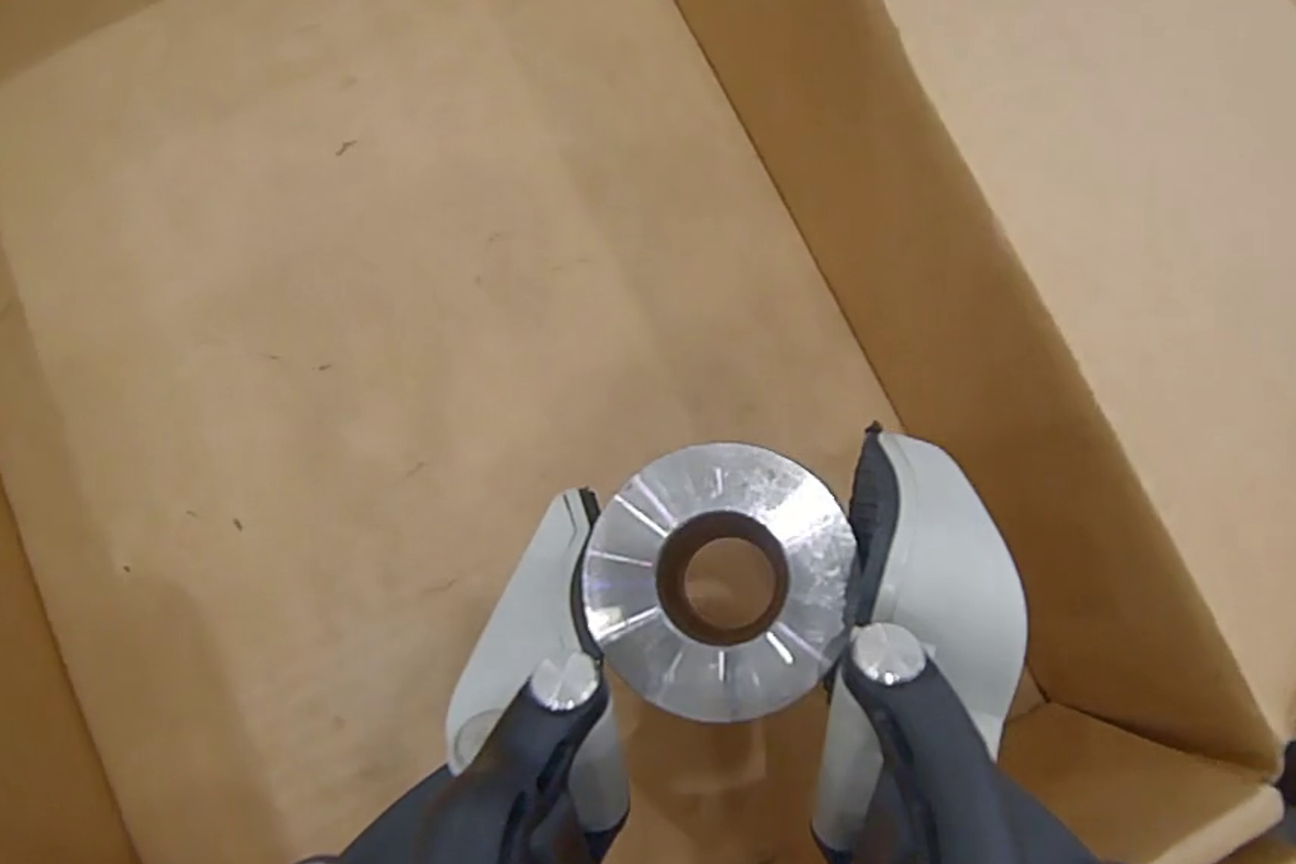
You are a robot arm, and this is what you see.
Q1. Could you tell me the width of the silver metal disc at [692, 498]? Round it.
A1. 0.04 meters

